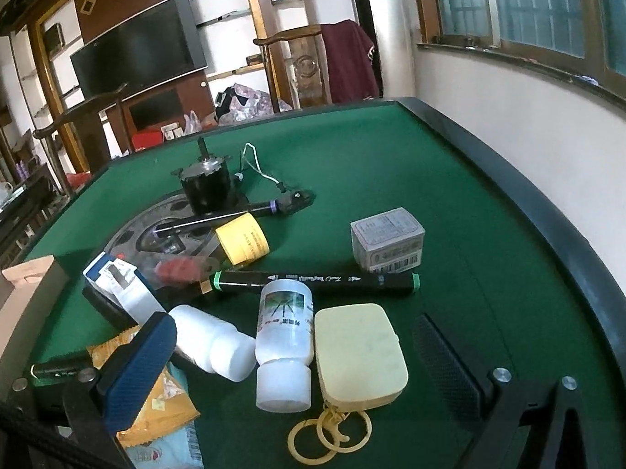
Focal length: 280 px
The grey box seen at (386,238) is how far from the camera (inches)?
7.3 inches

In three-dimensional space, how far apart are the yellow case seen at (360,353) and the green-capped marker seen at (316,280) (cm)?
7.1 centimetres

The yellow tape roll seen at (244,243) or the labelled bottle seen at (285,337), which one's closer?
the labelled bottle

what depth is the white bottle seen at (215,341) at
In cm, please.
14.9 centimetres

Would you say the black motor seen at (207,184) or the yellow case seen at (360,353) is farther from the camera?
the black motor

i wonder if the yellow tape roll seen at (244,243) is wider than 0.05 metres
no

